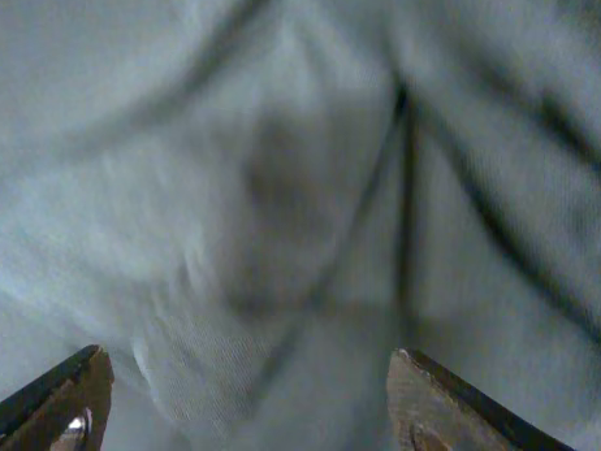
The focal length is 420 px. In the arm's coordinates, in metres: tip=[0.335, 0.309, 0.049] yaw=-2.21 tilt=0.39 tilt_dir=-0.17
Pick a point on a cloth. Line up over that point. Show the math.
Cloth: at (250, 182)
Spot straight below the gripper: (278, 299)
Error right in the image: about -0.011 m
Error up in the image: about 0.042 m
Image right, in the arm's axes = (cos(yaw), sin(yaw)) = (cos(-2.21), sin(-2.21)) = (-0.597, -0.803)
Image up, in the arm's axes = (-sin(yaw), cos(yaw)) = (0.803, -0.597)
Move = error right * image right + error up * image up = -0.011 * (-0.597, -0.803) + 0.042 * (0.803, -0.597) = (0.040, -0.016) m
Target = tip + move = (0.335, 0.309) + (0.040, -0.016) = (0.375, 0.293) m
Length of the move = sqrt(0.040^2 + (-0.016)^2) = 0.043 m
Lined up to begin with (within 0.02 m)? 0.043 >= 0.02, so no
